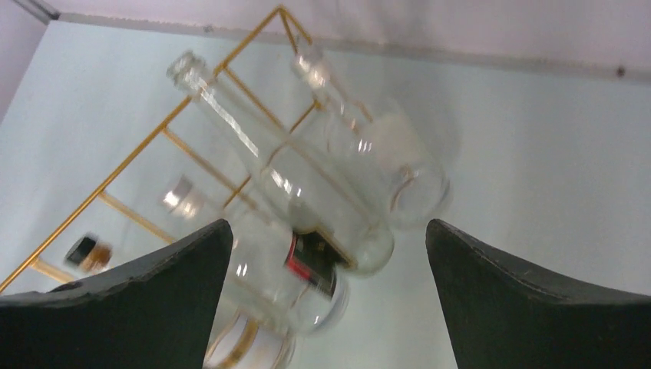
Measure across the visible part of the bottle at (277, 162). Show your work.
Actual size: about 30.2 cm
Edge pixels: (181, 56), (377, 271)
Size in pixels = sqrt((377 - 181)^2 + (271 - 56)^2) = 291 px
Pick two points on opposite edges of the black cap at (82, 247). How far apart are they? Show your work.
Actual size: about 3.0 cm
Edge pixels: (70, 263), (92, 235)
Size in pixels = sqrt((92 - 70)^2 + (263 - 235)^2) = 36 px
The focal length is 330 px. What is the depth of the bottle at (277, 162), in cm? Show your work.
Depth = focal length * actual size / size in pixels = 330 * 30.2 / 291 = 34.2 cm
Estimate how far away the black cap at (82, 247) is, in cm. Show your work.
Depth = focal length * actual size / size in pixels = 330 * 3.0 / 36 = 27.5 cm
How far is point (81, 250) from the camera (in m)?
0.286
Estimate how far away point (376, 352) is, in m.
0.424
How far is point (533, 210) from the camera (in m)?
0.437
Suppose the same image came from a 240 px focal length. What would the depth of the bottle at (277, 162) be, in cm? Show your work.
Depth = focal length * actual size / size in pixels = 240 * 30.2 / 291 = 24.9 cm
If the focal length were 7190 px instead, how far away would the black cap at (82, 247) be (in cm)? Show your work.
Depth = focal length * actual size / size in pixels = 7190 * 3.0 / 36 = 599.2 cm
